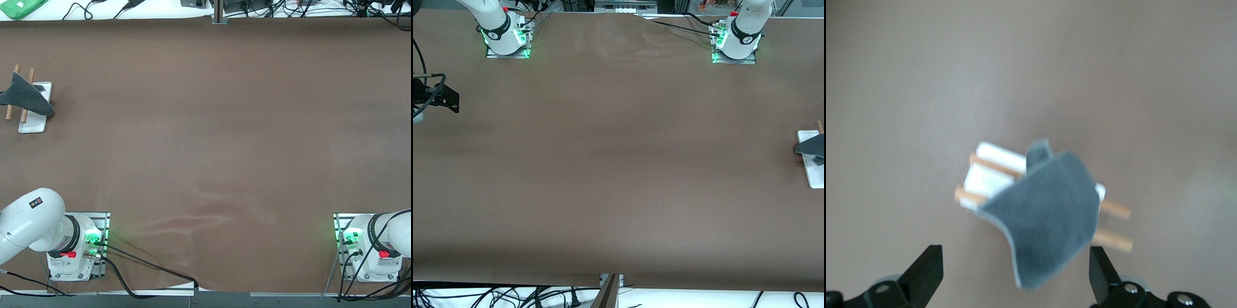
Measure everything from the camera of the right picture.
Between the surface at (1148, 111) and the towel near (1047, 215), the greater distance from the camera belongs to the surface at (1148, 111).
